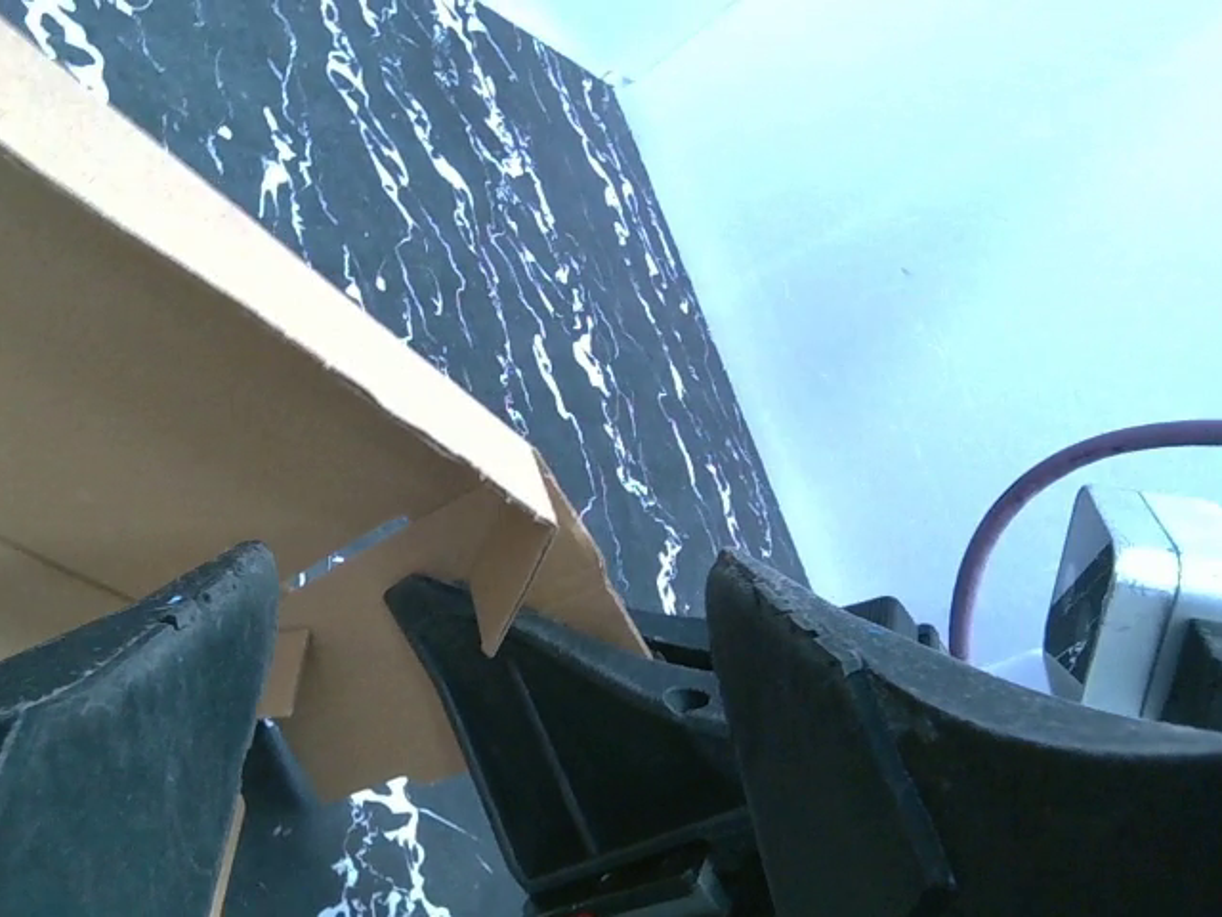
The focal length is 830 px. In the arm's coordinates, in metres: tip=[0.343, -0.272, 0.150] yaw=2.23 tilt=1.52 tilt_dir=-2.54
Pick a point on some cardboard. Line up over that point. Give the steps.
Cardboard: at (62, 386)
Spot straight below the gripper: (115, 722)
Error right in the image: about -0.060 m
Error up in the image: about 0.044 m
Image right, in the arm's axes = (cos(yaw), sin(yaw)) = (cos(2.23), sin(2.23)) = (-0.612, 0.790)
Image up, in the arm's axes = (-sin(yaw), cos(yaw)) = (-0.790, -0.612)
Move = error right * image right + error up * image up = -0.060 * (-0.612, 0.790) + 0.044 * (-0.790, -0.612) = (0.002, -0.074) m
New position = tip + move = (0.343, -0.272) + (0.002, -0.074) = (0.345, -0.346) m
Distance to move = sqrt(0.002^2 + (-0.074)^2) = 0.074 m
Already lined up (within 0.02 m)? 0.074 >= 0.02, so no
